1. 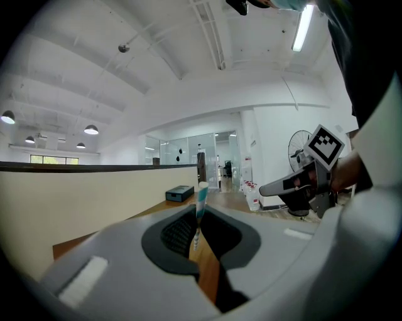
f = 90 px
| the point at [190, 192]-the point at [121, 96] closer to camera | the point at [190, 192] |
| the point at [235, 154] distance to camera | 3.76m |
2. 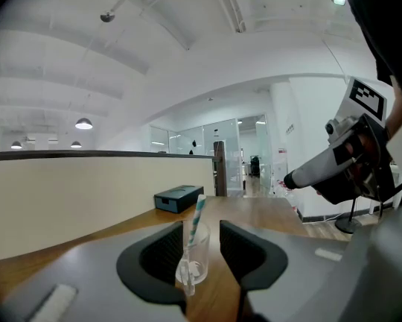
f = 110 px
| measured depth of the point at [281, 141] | 2.39m |
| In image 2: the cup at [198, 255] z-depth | 0.13m |
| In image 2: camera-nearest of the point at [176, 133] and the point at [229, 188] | the point at [229, 188] |
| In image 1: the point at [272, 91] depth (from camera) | 1.50m |
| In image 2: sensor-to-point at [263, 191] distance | 2.97m |
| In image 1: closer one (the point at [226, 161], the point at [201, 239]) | the point at [201, 239] |
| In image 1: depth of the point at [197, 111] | 2.04m |
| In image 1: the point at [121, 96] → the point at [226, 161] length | 5.35m |
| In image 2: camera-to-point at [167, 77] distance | 2.21m |
